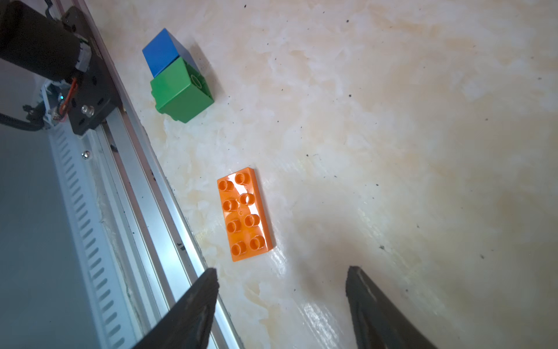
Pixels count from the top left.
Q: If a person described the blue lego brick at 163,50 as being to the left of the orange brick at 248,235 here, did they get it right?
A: yes
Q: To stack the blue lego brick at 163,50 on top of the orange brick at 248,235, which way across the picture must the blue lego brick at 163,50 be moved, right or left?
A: right
